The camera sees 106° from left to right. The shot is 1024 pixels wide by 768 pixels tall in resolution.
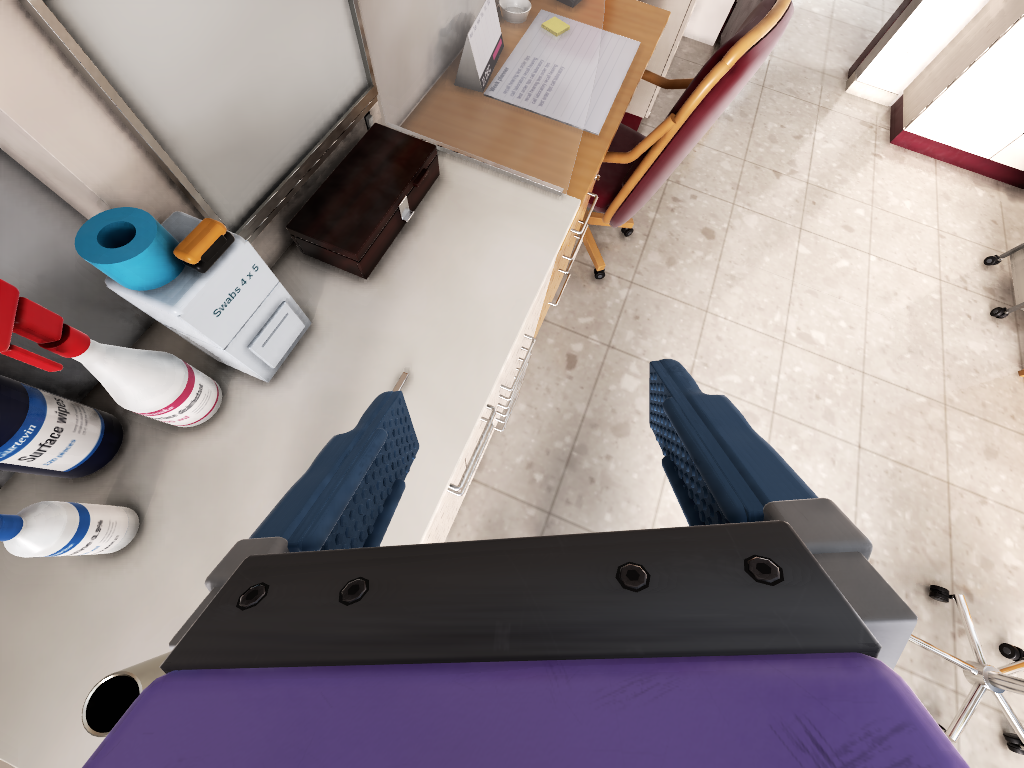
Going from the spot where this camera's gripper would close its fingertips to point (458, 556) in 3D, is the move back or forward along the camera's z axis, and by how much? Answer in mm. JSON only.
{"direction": "back", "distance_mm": 89}

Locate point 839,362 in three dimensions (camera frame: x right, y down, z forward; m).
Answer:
(1.598, -0.105, 1.875)

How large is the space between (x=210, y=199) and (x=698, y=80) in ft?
3.958

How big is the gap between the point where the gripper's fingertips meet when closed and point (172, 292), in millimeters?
553

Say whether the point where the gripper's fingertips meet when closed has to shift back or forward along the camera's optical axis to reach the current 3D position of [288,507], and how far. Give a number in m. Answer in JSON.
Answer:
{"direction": "back", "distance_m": 0.056}

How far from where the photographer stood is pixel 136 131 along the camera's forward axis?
1.538 feet

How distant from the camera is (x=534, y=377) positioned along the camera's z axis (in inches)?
67.29

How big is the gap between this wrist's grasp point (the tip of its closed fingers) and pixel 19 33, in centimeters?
62.4

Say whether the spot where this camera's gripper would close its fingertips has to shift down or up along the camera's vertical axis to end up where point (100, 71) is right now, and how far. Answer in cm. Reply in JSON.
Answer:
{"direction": "up", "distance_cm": 35.5}

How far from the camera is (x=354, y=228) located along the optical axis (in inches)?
28.86

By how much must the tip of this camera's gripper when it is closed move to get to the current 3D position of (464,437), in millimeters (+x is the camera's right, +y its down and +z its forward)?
(-89, 85, 525)

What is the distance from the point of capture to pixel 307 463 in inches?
25.20

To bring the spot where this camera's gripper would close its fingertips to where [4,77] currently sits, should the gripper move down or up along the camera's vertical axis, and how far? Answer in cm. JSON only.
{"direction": "up", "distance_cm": 30.3}

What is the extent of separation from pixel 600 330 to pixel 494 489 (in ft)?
2.908

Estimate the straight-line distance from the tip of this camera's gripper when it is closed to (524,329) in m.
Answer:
0.895

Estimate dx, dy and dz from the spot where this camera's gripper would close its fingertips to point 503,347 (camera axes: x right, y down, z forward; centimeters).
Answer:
(-2.2, -8.0, 59.7)

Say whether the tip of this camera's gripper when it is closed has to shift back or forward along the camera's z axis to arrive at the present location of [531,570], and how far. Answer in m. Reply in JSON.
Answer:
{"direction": "back", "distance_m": 0.094}

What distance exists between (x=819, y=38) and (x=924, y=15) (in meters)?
0.794

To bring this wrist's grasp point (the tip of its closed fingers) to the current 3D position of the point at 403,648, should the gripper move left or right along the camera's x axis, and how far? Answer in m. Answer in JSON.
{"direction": "left", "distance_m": 0.020}

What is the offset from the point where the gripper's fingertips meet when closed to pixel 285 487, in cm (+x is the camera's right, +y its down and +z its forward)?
(-37.3, 15.9, 47.0)
